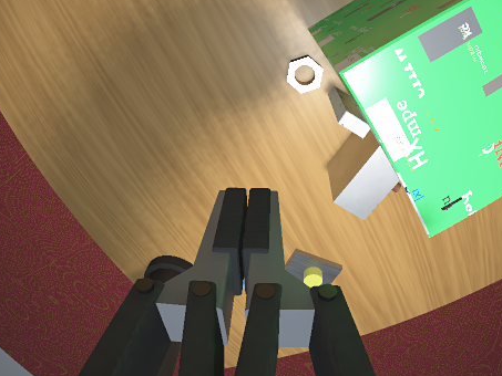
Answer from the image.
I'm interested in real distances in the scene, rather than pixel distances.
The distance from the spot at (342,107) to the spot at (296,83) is 2.8 inches.
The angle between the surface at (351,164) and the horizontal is 90 degrees.
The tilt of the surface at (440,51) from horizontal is 0 degrees.
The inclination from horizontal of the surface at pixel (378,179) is 0 degrees.
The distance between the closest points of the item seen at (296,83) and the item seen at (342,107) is 0.6 inches.
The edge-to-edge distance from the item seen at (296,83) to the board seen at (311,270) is 8.1 inches.
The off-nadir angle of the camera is 31 degrees.
